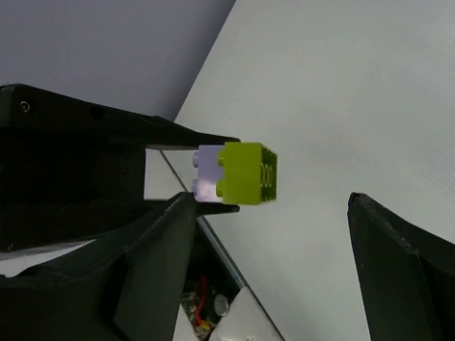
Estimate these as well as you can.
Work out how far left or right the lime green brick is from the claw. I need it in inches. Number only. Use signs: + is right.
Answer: -0.4
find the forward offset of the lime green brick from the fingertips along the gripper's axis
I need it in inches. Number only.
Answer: 1.6
